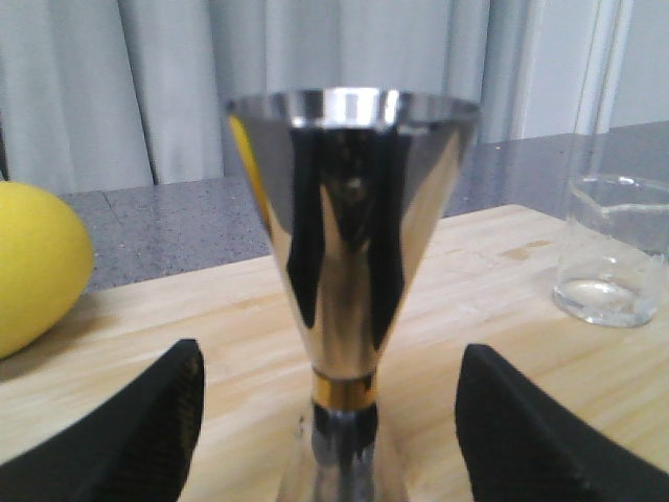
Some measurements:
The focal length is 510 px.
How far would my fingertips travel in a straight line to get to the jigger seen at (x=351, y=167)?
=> 2 inches
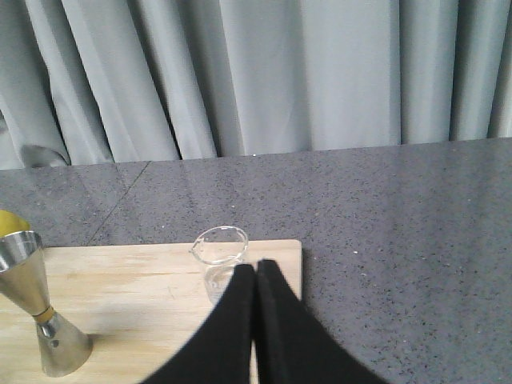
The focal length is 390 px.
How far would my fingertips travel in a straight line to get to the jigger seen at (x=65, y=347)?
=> 11 inches
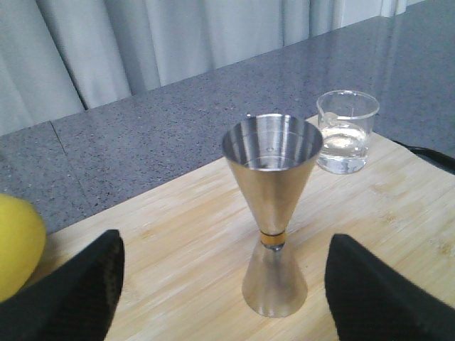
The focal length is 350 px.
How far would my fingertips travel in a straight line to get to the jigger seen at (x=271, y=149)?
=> 3 inches
